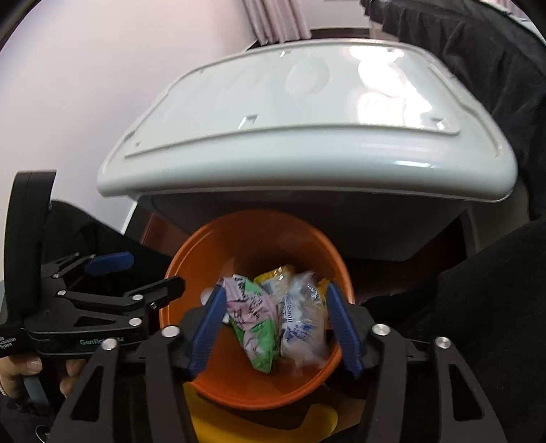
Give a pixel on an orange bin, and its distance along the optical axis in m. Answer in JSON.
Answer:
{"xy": [239, 236], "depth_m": 0.324}

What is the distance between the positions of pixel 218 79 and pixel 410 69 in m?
0.38

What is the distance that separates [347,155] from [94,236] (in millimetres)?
292

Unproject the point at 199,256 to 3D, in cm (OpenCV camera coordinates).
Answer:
(-10.7, 5.0, 30.9)

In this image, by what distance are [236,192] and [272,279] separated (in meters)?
0.15

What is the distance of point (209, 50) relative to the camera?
97.5cm

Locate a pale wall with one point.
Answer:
(113,75)

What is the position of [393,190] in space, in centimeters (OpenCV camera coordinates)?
(10.3, -2.7, 16.8)

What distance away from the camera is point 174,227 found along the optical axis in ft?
2.39

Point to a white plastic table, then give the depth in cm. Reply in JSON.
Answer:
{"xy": [311, 129], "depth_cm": 21.5}

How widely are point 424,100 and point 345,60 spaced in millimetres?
185

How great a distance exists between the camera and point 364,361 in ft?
0.19

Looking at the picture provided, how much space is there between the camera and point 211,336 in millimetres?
86

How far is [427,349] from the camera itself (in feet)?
0.20

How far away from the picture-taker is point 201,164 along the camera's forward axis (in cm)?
22.5

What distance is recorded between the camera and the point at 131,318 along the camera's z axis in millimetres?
92

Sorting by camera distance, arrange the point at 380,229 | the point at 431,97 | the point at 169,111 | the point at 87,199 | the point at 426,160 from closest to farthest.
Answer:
the point at 426,160, the point at 431,97, the point at 380,229, the point at 169,111, the point at 87,199

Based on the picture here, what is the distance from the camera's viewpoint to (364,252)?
407 millimetres

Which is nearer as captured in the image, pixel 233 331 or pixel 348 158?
pixel 348 158

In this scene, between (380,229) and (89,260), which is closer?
(89,260)
